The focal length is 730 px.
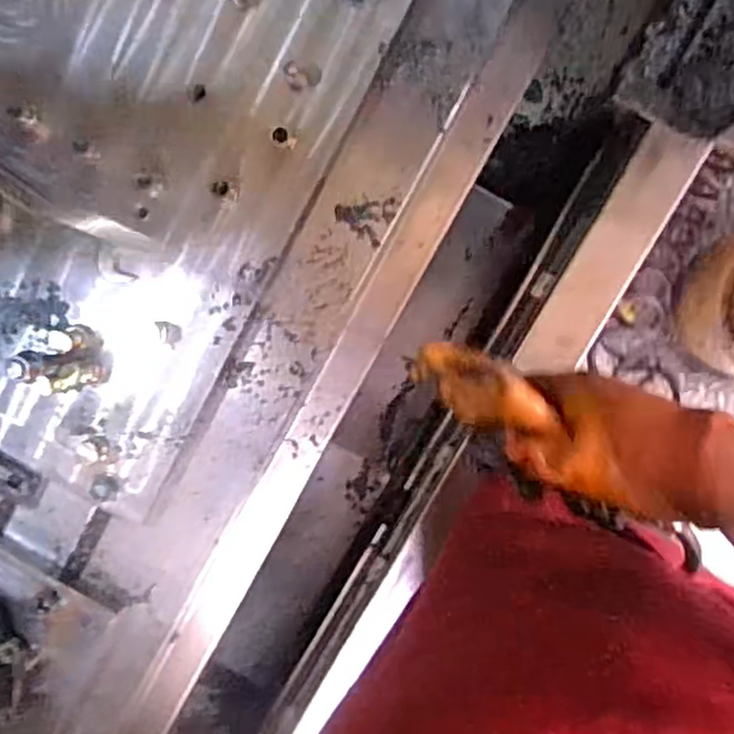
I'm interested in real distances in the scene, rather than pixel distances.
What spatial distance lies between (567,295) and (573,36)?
2.025ft

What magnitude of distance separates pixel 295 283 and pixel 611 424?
41.3 cm

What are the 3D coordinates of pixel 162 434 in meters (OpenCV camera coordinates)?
(-0.215, 0.070, 0.747)

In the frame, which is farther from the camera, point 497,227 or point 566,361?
point 497,227

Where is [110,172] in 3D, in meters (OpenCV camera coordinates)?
(-0.252, -0.189, 0.703)

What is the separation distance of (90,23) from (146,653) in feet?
2.176

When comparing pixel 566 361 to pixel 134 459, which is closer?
pixel 134 459

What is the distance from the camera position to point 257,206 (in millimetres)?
721

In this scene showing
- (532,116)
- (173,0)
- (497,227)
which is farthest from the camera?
(532,116)

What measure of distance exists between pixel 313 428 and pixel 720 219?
915 mm

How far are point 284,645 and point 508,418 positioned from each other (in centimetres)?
89.8

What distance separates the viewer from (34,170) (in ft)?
2.363

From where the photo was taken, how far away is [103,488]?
0.739 m

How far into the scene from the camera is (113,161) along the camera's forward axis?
2.307 ft

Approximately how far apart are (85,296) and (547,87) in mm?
851

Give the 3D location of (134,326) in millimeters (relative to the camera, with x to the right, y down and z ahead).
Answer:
(-237, -41, 730)

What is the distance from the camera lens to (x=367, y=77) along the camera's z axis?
2.309ft

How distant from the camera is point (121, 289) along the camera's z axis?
726mm

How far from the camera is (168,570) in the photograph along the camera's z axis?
2.578 feet

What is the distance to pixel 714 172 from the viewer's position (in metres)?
1.322

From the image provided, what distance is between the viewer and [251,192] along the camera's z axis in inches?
28.20

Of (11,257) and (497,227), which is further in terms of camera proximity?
(497,227)

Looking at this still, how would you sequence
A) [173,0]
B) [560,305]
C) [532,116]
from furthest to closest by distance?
1. [532,116]
2. [560,305]
3. [173,0]
